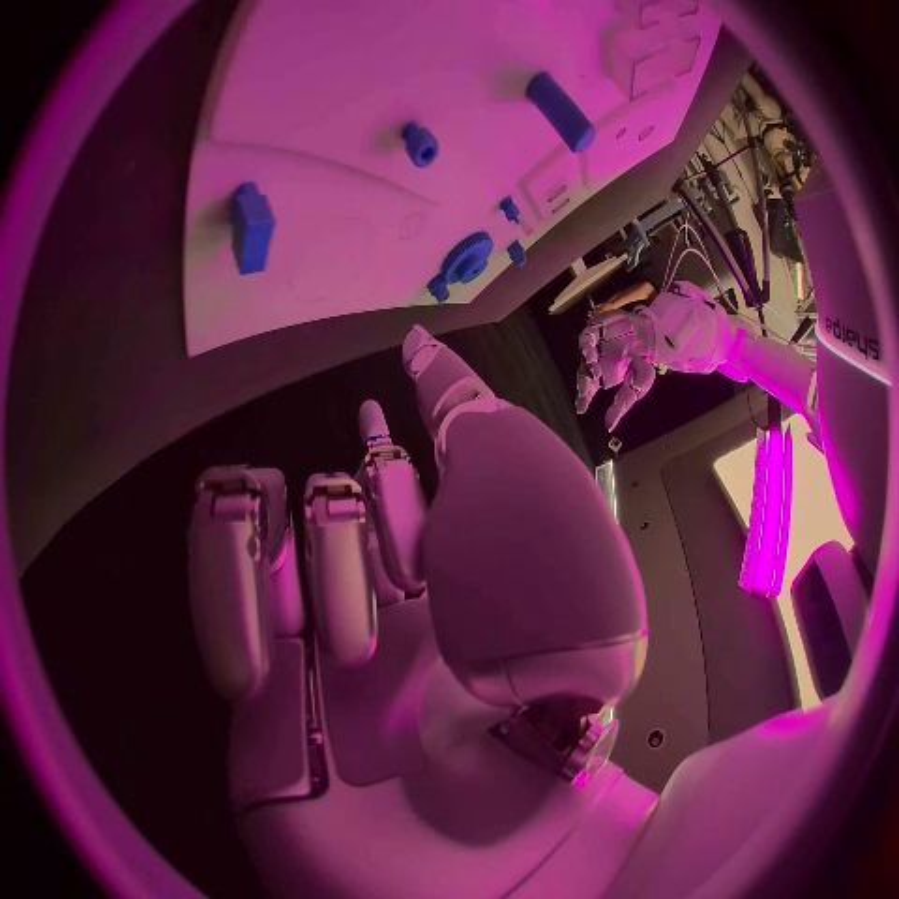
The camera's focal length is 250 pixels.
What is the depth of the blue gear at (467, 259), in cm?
23.4
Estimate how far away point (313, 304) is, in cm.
16.3
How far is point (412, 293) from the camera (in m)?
0.25
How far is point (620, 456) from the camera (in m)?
2.60
